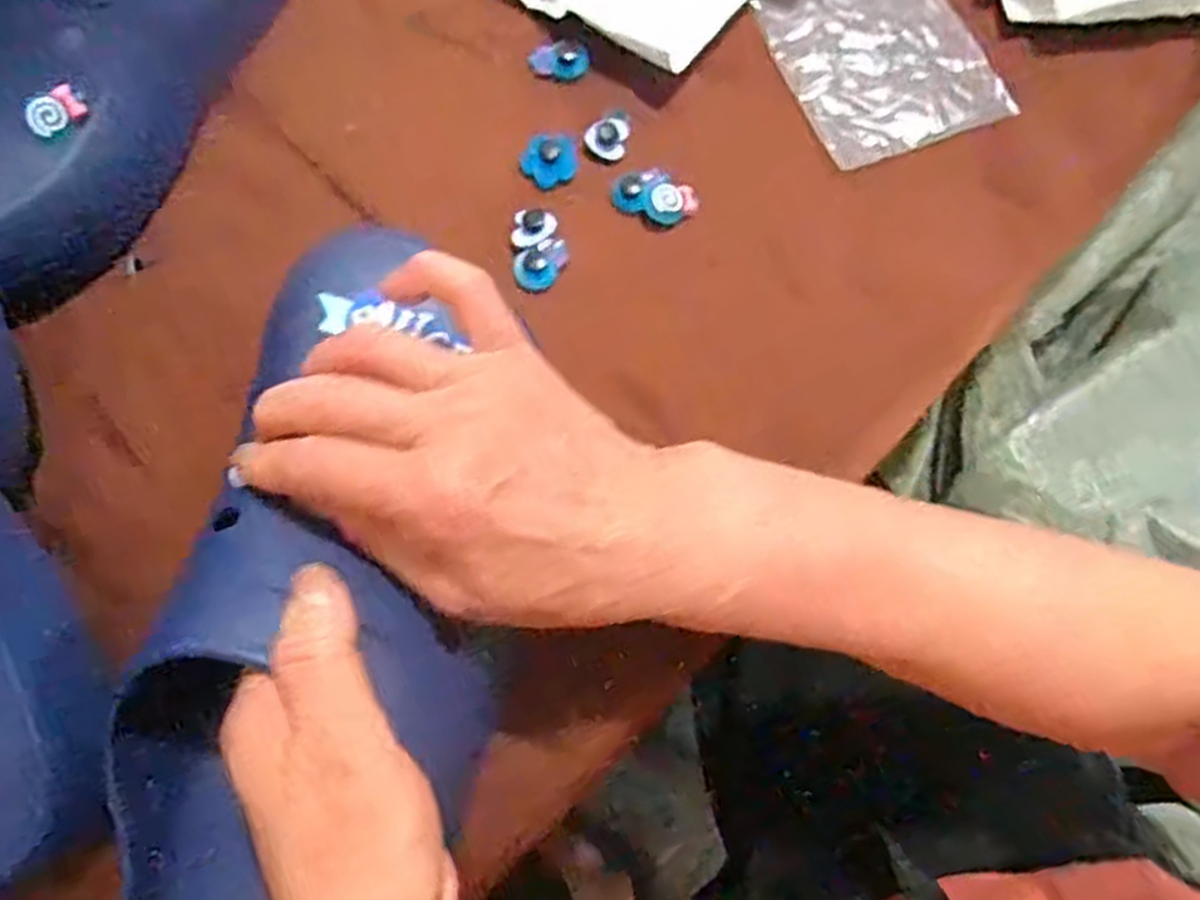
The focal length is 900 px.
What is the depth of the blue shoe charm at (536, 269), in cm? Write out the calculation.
Edges: (512, 259), (569, 259)
Real span: about 2.5 cm
Span in pixels = 569 - 512 = 57 px
Distance = focal length * real span / span in pixels = 900 * 2.5 / 57 = 39.5 cm
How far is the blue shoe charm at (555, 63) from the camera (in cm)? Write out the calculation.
Edges: (527, 61), (591, 61)
Real span: about 3.0 cm
Span in pixels = 591 - 527 = 64 px
Distance = focal length * real span / span in pixels = 900 * 3.0 / 64 = 42.2 cm
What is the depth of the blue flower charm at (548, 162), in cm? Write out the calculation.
Edges: (518, 162), (578, 162)
Real span: about 2.7 cm
Span in pixels = 578 - 518 = 60 px
Distance = focal length * real span / span in pixels = 900 * 2.7 / 60 = 40.5 cm
